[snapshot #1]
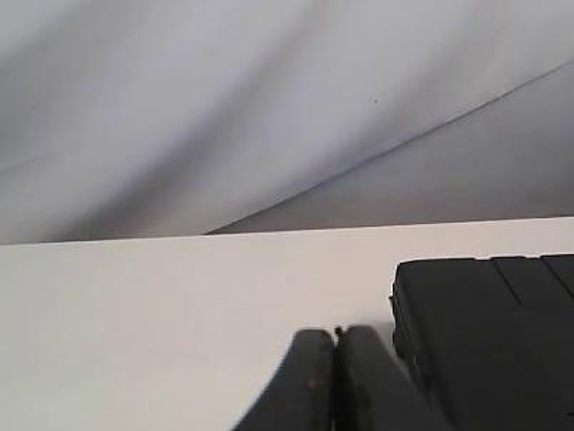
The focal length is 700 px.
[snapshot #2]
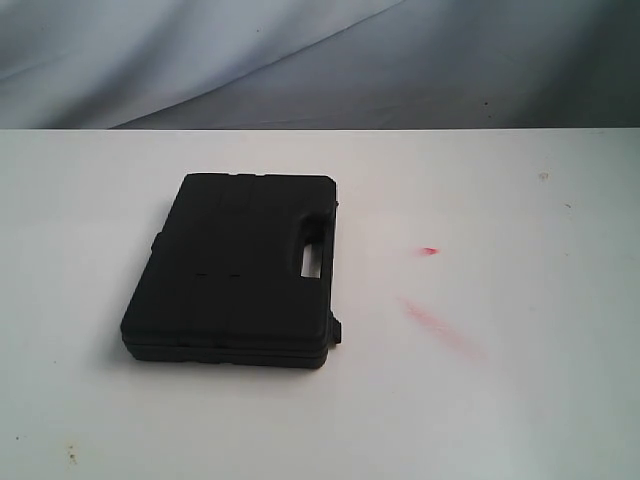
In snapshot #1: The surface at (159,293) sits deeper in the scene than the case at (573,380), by 24.8 cm.
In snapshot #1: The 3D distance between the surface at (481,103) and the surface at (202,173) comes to 40.1 cm.
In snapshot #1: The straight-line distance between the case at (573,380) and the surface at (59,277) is 45.7 cm.
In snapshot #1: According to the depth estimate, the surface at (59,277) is 65.0 cm from the camera.
